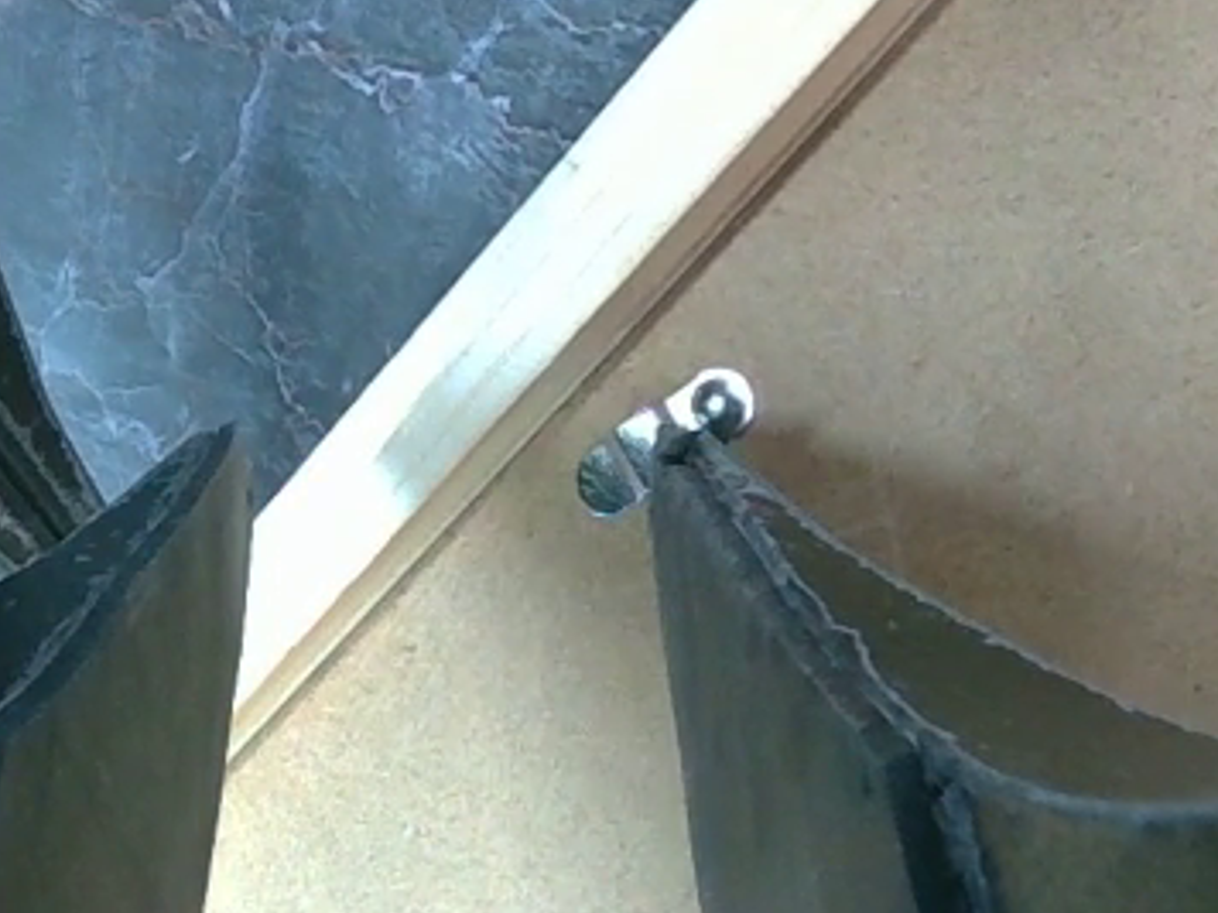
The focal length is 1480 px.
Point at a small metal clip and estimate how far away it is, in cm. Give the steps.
Pixel: (730, 391)
Opposite edges: (580, 498), (746, 384)
Apparent size = √((746 - 580)² + (498 - 384)²) = 201 px
Physical size ≈ 2.4 cm
Distance = focal length × physical size / apparent size = 1480 × 2.4 / 201 = 17.7 cm
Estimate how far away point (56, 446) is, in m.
0.169
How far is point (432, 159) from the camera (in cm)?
18.7
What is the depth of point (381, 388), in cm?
17.3
